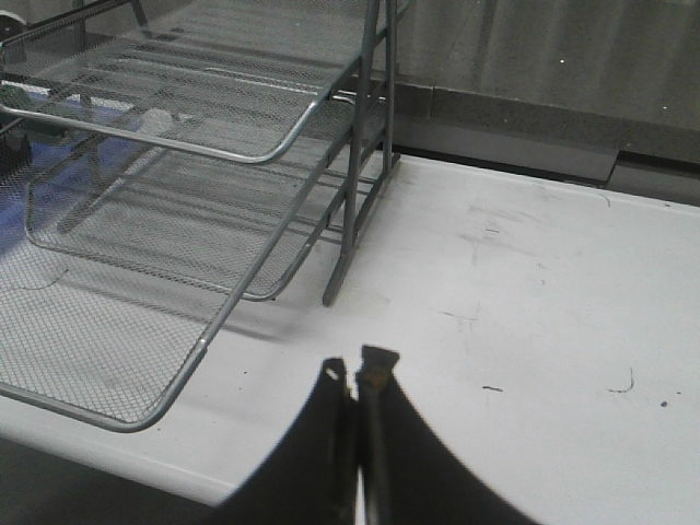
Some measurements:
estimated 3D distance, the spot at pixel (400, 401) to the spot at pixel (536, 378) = 0.371 m.
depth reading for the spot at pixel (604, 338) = 0.465 m.
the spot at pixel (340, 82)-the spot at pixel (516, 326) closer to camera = The spot at pixel (340, 82).
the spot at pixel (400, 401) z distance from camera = 0.091 m.
